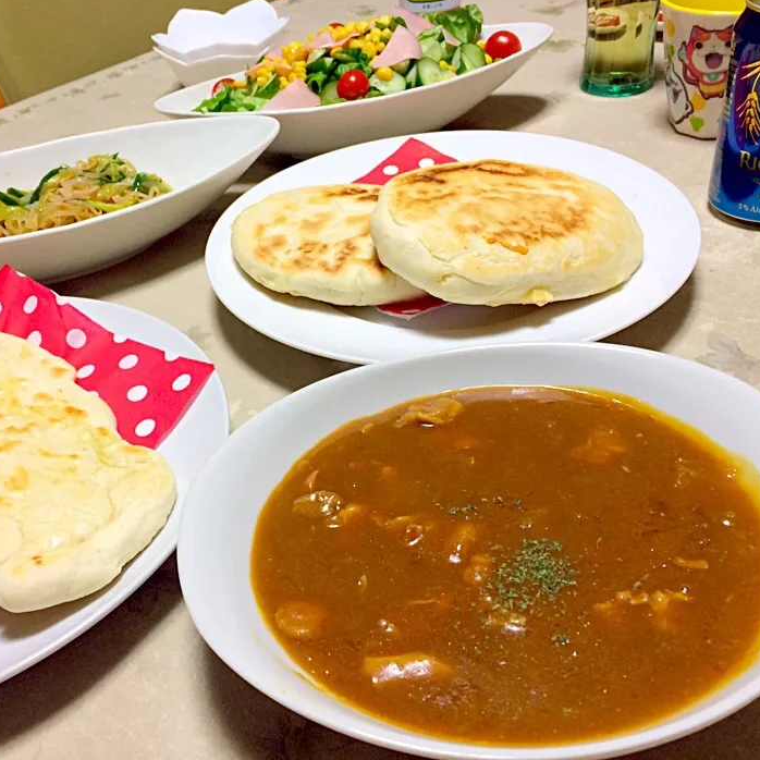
the salad bowl at pixel column 383, row 108 maximum length ... 25.9 centimeters.
the naan bread at pixel column 504, row 234 tip-to-tip length ... 13.1 centimeters.
real length of the white round plate at pixel column 467, row 322 ... 24.3 centimeters.
more remote of the salad bowl at pixel column 383, row 108 and the white round plate at pixel column 467, row 322 ... The salad bowl.
